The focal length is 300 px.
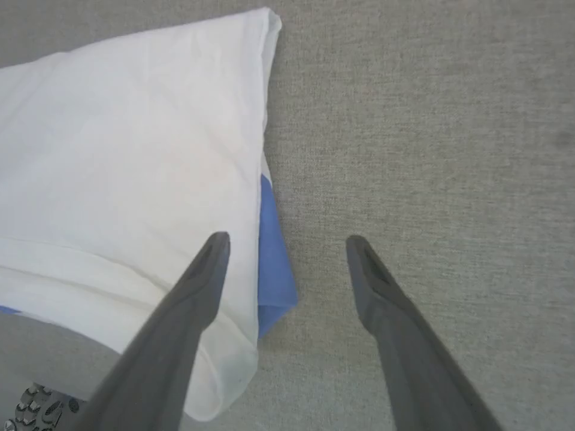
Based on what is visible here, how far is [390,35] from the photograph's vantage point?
0.128 m

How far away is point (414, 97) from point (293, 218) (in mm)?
74

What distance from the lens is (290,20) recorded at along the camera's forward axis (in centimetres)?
14.0

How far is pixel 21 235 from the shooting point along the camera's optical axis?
193 mm

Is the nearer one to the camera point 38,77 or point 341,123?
point 341,123

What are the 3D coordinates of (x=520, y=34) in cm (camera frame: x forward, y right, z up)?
(11.5, 9.2, 7.2)

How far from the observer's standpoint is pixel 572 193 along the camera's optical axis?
0.111 m

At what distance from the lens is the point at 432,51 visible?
0.404 feet

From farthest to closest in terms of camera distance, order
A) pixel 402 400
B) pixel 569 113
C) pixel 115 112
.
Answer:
pixel 115 112
pixel 569 113
pixel 402 400

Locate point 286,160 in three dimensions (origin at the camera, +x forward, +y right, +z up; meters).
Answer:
(0.141, 0.000, 0.027)

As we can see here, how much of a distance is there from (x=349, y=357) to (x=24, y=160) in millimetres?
235

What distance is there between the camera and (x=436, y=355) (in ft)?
0.207

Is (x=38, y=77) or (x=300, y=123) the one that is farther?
(x=38, y=77)

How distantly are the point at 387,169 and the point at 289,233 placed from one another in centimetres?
5.3

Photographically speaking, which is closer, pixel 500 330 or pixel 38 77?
pixel 500 330

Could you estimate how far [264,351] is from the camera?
14.8cm

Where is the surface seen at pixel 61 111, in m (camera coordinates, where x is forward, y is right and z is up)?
(0.174, -0.140, 0.065)

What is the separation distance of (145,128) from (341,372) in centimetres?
16.2

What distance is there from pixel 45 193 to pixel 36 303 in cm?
7.0

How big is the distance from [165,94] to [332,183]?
0.102 m

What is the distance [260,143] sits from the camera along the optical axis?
14.0 centimetres

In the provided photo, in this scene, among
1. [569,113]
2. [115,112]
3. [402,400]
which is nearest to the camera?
[402,400]

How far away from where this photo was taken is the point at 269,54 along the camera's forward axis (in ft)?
0.448
